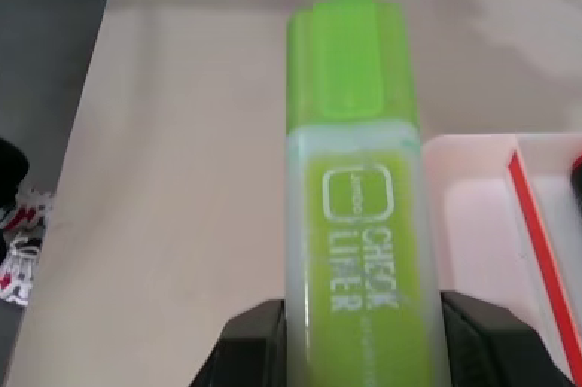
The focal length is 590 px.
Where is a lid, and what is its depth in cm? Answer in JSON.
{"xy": [349, 57], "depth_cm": 11.4}
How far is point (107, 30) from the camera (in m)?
0.293
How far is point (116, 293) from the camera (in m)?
0.199
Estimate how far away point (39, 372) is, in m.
0.182
